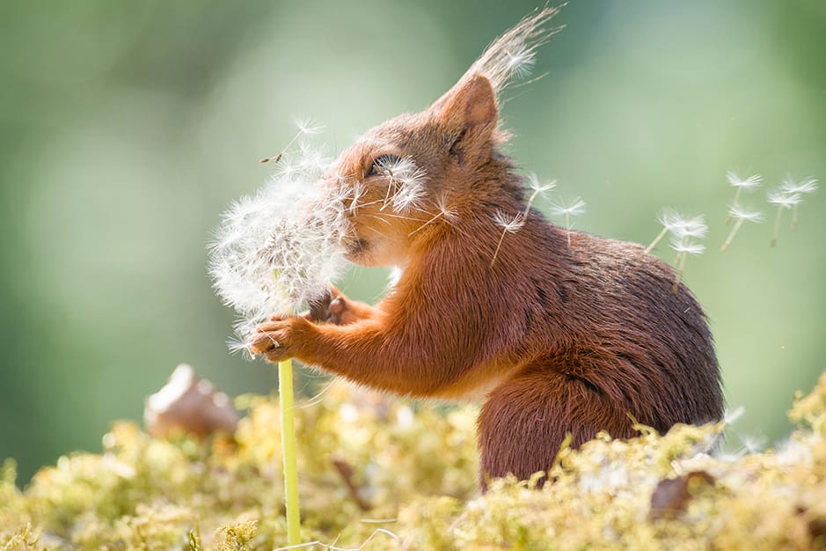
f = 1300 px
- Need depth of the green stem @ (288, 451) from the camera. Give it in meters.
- Depth: 0.369 m.
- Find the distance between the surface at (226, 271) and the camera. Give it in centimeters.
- I'd estimate 40.1 cm.
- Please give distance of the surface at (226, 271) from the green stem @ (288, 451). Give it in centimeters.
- I'd say 6.4 cm.
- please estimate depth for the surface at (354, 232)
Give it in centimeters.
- I'd say 41.9 cm.
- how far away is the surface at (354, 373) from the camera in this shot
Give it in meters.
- About 0.401 m from the camera.
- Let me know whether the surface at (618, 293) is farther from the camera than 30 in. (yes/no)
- no
